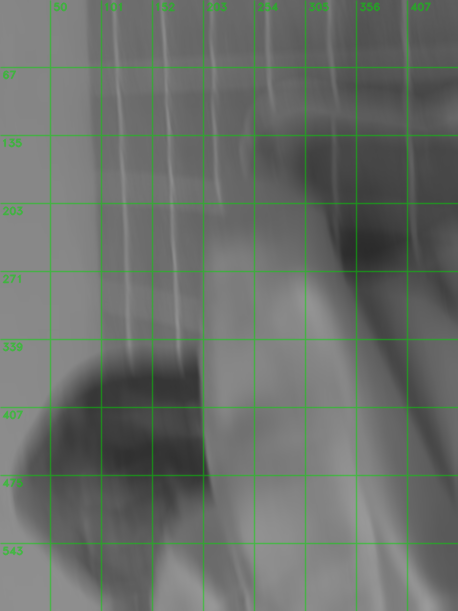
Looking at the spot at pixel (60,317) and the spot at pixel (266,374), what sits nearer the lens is the spot at pixel (266,374).
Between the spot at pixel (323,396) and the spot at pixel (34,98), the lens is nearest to the spot at pixel (323,396).
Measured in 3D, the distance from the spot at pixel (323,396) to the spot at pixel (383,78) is 165mm.
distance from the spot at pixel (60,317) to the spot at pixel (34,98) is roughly 96mm
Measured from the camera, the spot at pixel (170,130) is 516mm away.
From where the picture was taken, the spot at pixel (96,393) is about 355mm away.
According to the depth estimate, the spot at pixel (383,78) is 401mm from the camera.
